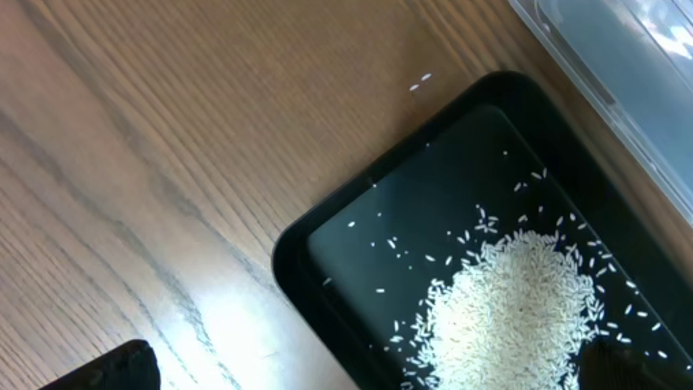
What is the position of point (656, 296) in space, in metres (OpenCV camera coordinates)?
(0.205, 0.067, 0.281)

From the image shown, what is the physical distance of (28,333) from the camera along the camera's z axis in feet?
0.95

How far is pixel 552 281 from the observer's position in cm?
28.3

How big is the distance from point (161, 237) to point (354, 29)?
0.605ft

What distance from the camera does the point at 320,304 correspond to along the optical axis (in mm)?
284

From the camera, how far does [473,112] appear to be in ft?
0.94

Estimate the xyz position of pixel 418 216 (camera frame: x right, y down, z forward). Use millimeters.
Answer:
(47, 14, 286)

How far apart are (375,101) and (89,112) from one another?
18.6 cm

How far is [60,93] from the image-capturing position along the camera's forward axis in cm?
29.5

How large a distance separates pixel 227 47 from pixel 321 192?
0.372 feet

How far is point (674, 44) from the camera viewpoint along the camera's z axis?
287 millimetres

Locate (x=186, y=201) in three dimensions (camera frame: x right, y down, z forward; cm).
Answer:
(-10.3, 0.5, 29.1)

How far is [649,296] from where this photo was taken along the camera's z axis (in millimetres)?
282

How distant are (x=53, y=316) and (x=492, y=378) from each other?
0.28 metres

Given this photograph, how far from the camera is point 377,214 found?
0.29m

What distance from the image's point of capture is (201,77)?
0.29 meters

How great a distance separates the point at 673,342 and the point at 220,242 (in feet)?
1.01

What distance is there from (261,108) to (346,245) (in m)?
0.10
